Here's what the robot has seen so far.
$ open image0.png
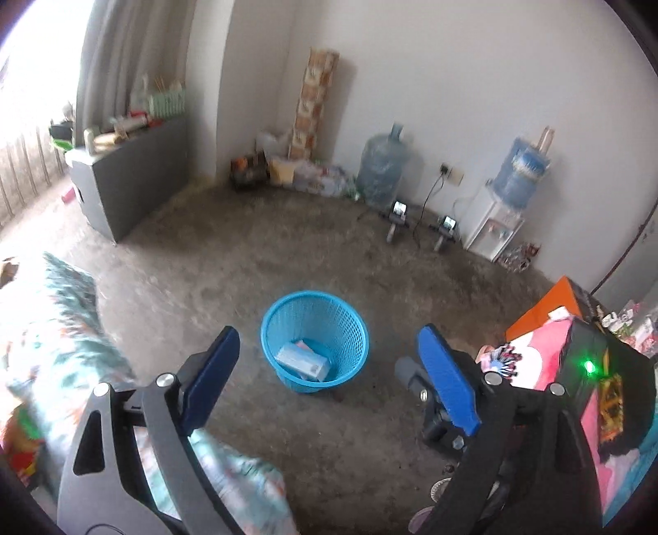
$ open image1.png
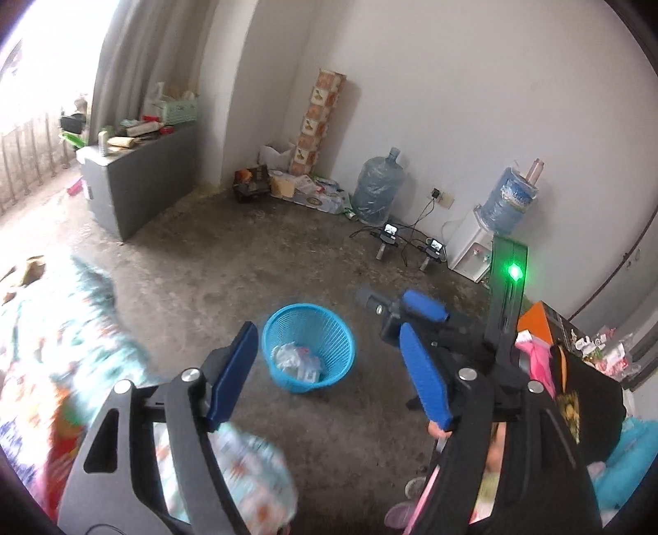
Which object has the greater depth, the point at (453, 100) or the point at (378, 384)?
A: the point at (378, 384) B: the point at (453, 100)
B
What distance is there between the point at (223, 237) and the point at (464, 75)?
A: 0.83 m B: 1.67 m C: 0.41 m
B
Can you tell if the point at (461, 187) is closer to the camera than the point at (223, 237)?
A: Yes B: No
B
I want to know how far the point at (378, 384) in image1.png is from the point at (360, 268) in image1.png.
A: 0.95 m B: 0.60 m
B
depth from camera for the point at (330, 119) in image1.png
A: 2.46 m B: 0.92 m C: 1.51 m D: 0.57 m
C
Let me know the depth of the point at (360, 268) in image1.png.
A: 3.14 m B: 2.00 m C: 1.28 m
C
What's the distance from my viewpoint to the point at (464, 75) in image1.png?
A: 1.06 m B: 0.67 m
A
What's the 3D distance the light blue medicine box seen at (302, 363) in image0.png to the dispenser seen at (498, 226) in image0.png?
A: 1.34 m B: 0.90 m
A
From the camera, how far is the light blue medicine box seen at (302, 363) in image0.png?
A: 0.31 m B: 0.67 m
B
